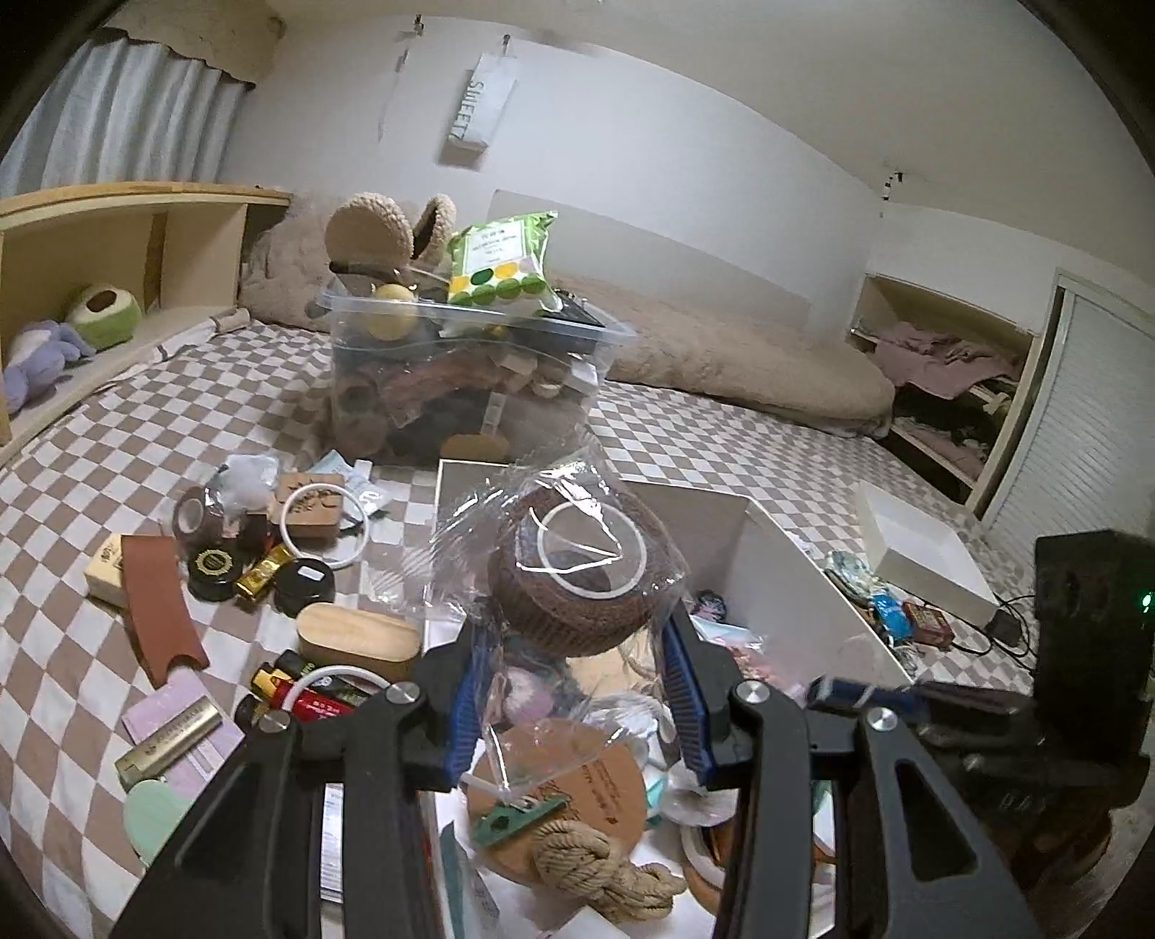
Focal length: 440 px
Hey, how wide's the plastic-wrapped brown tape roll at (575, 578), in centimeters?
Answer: The plastic-wrapped brown tape roll at (575, 578): about 4.3 cm.
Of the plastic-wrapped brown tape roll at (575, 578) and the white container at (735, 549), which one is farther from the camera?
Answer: That would be the white container.
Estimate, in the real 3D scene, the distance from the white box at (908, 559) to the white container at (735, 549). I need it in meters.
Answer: ~0.375 m
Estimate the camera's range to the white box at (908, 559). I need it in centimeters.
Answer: I'd estimate 51.4 cm.
